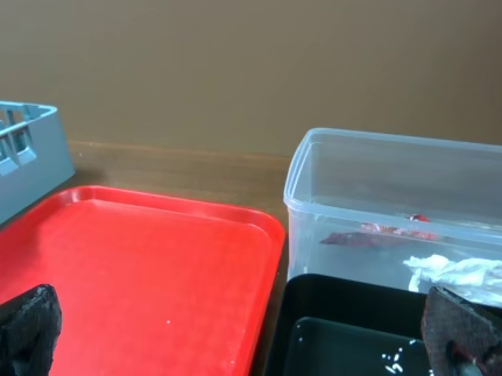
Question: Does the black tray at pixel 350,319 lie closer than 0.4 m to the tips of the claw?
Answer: yes

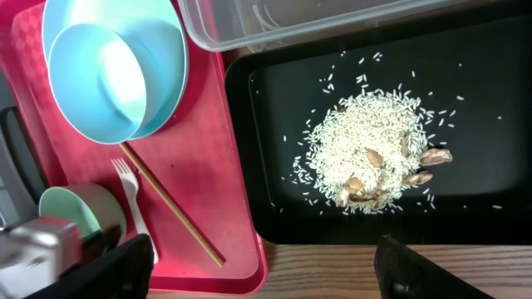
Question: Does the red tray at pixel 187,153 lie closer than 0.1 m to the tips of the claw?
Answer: no

